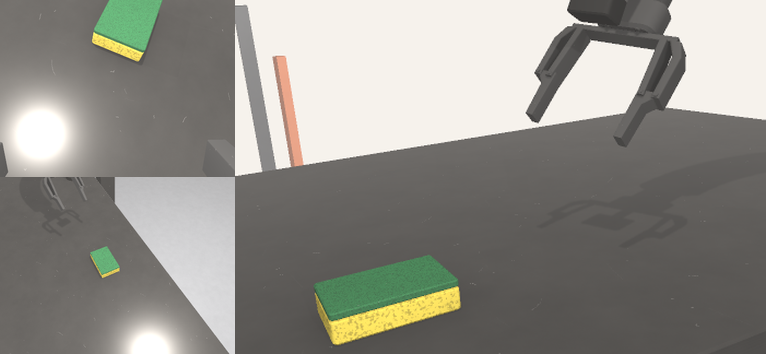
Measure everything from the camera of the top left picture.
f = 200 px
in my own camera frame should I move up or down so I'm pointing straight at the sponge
Up.

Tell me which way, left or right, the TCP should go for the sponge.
Right.

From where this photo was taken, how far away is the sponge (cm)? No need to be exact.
Roughly 26cm.

